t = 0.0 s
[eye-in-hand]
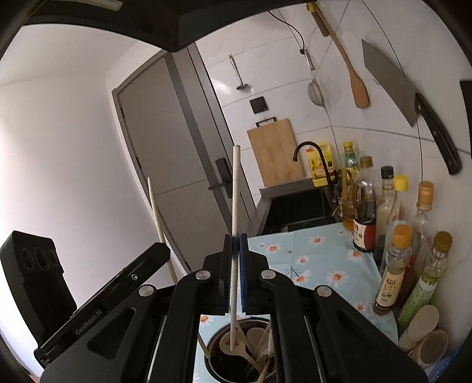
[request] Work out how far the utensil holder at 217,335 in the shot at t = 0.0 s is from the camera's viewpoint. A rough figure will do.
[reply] The camera is 19 centimetres from the utensil holder at 217,335 in the shot at t = 0.0 s.
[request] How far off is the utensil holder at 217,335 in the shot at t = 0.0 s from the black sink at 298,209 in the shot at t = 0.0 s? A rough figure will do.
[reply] roughly 93 centimetres
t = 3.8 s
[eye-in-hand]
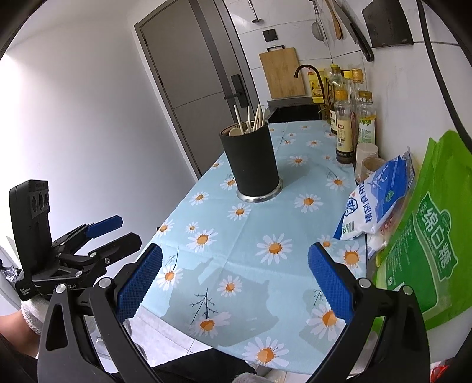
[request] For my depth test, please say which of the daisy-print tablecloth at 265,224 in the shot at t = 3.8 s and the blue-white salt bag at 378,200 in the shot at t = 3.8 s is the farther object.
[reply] The daisy-print tablecloth, I'd say.
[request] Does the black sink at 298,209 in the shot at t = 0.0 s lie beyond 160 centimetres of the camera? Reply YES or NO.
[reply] NO
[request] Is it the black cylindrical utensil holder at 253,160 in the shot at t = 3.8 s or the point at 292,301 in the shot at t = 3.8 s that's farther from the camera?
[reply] The black cylindrical utensil holder at 253,160 in the shot at t = 3.8 s is more distant.
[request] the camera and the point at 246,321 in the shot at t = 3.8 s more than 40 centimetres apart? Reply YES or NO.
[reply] NO
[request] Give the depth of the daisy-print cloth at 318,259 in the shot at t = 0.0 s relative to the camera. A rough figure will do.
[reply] Somewhere near 47 centimetres.
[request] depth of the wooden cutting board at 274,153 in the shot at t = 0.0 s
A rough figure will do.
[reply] About 102 centimetres from the camera.
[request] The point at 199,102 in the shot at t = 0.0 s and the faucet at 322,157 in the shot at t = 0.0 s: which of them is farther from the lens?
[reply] The point at 199,102 in the shot at t = 0.0 s sits farther back.
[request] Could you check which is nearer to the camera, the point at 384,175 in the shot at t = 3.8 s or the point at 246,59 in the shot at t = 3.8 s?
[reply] The point at 384,175 in the shot at t = 3.8 s, it seems.
